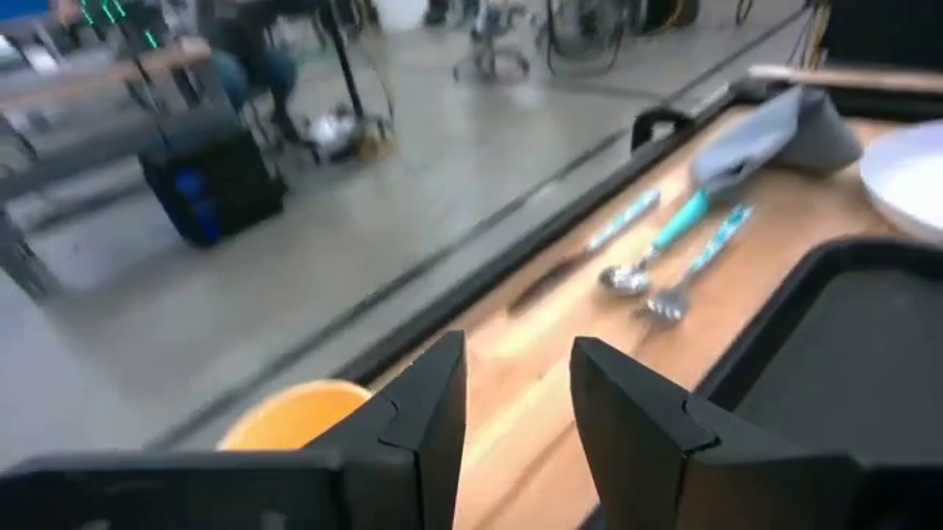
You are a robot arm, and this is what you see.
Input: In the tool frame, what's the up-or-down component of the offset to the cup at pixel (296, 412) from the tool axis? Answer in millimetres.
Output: down 144
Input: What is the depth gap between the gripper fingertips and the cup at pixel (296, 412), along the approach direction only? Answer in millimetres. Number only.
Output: 170
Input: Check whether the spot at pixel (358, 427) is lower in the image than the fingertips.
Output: yes
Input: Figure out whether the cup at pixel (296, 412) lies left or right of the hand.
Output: left
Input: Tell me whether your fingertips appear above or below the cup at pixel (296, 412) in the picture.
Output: above
